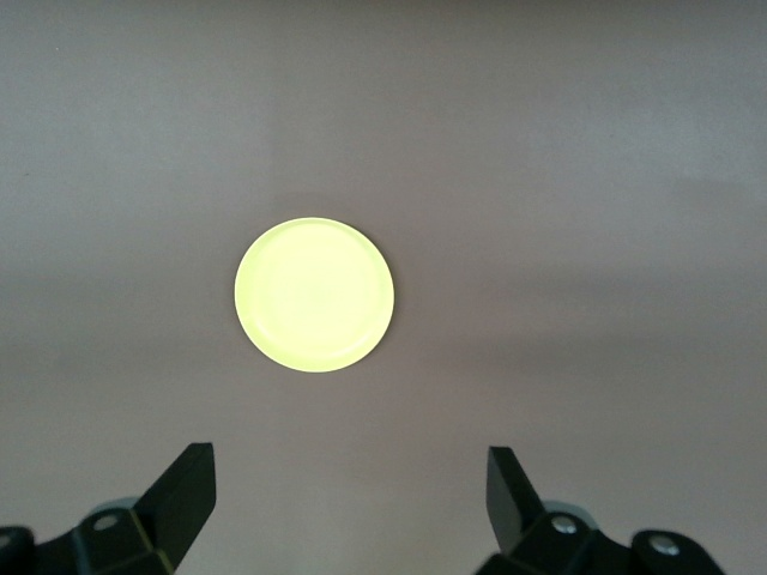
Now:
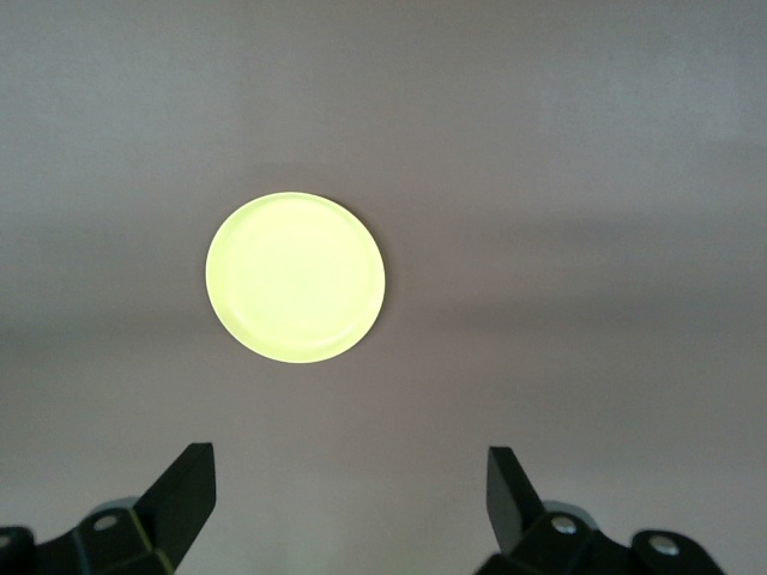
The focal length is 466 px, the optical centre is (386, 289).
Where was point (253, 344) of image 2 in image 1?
[272, 353]
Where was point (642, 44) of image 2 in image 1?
[615, 97]
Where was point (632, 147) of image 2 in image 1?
[610, 182]
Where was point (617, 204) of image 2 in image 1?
[599, 231]
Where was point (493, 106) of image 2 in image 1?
[488, 146]
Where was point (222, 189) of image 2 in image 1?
[252, 215]
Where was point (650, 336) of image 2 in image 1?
[634, 351]
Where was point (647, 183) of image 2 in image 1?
[625, 214]
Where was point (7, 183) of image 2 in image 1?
[66, 207]
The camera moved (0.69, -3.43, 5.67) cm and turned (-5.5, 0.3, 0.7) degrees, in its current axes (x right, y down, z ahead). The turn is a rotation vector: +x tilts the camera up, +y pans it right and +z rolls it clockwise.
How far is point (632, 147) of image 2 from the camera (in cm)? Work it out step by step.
Match in image 1: (610, 182)
Lens distortion: small
With the camera's turn undone = (610, 182) rotated by (5.5, -0.3, -0.7) degrees = (611, 131)
Shift in x = 611 - 632 = -21 px
Pixels from centre = 611 - 386 = 225 px
Depth = (focal length * move right - pixels from centre * move ahead) / shift = (466 * 0.69 - 225 * 5.67) / (-21) = (321.54 - 1275.75) / (-21) = -954.21 / (-21) = 45.4 cm
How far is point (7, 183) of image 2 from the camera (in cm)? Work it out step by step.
Match in image 1: (66, 207)
Lens distortion: small
With the camera's turn undone = (66, 207) rotated by (5.5, -0.3, -0.7) degrees = (54, 164)
Shift in x = 54 - 7 = 47 px
Pixels from centre = 54 - 386 = -332 px
Depth = (focal length * move right - pixels from centre * move ahead) / shift = (466 * 0.69 - (-332) * 5.67) / 47 = (321.54 - (-1882.44)) / 47 = 2203.98 / 47 = 46.9 cm
